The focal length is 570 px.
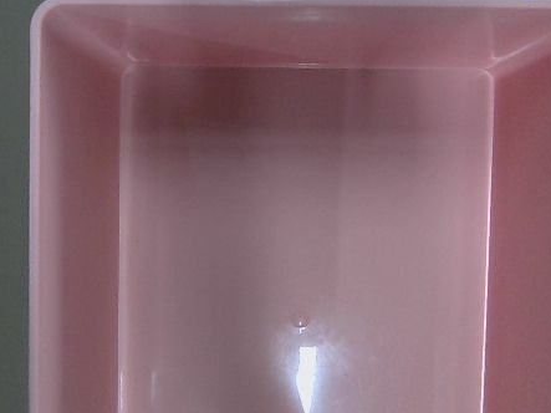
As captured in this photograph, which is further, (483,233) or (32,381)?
(483,233)

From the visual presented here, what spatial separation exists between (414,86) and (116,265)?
0.21 metres

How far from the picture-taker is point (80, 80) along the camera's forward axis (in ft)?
0.94

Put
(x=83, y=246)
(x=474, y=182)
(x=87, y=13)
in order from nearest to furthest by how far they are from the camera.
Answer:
(x=87, y=13)
(x=83, y=246)
(x=474, y=182)

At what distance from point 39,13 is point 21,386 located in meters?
0.24

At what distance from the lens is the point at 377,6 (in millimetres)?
248

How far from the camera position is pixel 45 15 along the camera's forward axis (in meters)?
0.24

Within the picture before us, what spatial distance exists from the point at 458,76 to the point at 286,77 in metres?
0.10

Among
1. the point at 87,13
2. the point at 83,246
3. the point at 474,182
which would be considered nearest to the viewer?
the point at 87,13

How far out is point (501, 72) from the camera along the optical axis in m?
0.34

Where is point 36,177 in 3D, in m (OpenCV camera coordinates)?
(-0.105, -0.013, 0.250)

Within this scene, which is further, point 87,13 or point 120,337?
point 120,337

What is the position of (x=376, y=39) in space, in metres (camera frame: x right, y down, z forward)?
(0.051, -0.085, 0.293)

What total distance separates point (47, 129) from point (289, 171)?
145 mm

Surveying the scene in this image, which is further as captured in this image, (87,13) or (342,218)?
(342,218)

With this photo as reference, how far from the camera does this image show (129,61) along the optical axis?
13.25 inches

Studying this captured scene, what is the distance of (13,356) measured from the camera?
0.36 meters

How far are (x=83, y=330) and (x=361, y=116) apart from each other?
0.651ft

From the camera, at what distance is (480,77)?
344 millimetres

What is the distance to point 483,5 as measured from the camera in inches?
9.72

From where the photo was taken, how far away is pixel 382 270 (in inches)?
13.87

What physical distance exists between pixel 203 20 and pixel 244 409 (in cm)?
23.3

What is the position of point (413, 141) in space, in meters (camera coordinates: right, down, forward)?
(0.083, -0.039, 0.347)
